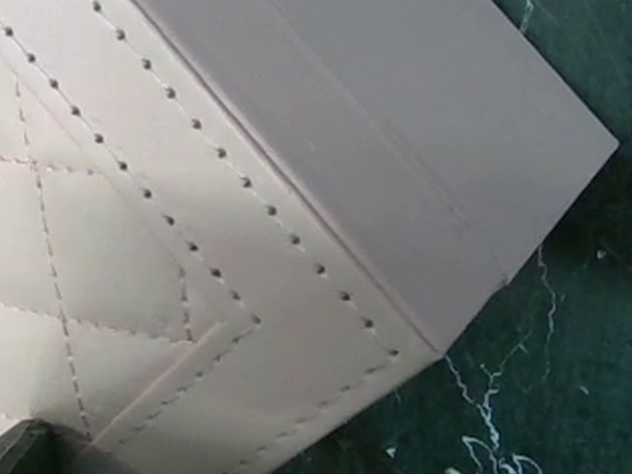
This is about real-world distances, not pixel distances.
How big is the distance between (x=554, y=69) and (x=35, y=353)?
0.12 metres

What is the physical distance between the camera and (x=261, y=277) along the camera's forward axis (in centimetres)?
10.9

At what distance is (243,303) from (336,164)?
21mm

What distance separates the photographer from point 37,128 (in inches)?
4.59

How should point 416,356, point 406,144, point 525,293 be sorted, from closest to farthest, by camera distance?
1. point 416,356
2. point 406,144
3. point 525,293

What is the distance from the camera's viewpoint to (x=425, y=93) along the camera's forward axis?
14.0 centimetres

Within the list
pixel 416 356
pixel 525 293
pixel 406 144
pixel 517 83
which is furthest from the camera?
pixel 525 293

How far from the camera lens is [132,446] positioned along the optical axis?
13.0 cm

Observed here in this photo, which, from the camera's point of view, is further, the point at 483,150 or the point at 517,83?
the point at 517,83

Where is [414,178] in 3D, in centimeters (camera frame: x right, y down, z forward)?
(1.3, -0.8, 12.3)

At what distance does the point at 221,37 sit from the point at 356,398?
0.05m

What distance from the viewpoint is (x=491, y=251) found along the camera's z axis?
125 mm

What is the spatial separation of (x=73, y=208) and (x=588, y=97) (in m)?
0.11

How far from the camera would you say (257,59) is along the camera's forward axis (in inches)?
4.50

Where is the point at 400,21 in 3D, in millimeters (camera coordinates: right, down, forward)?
(13, -35, 152)

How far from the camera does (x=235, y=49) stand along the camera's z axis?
113mm

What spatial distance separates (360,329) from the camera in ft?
0.34

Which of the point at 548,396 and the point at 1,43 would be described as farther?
the point at 548,396

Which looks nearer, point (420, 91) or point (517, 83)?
point (420, 91)

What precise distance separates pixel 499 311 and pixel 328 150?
111 millimetres

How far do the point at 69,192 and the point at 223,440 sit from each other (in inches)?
1.59

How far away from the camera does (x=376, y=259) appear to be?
0.10 meters

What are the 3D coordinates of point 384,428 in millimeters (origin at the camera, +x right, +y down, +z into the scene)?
(18, 52, 238)
